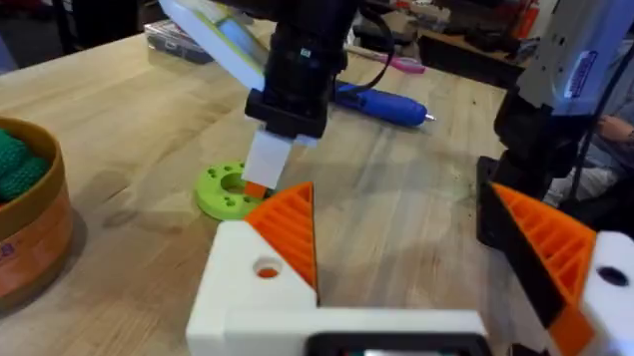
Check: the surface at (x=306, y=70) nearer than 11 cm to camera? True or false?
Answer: False
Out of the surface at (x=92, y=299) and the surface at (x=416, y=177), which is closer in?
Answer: surface at (x=92, y=299)
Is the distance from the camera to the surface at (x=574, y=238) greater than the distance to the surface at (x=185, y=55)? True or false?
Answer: False
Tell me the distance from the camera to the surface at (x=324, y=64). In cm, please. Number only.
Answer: 27.1
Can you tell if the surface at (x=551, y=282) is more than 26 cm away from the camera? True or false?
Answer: False
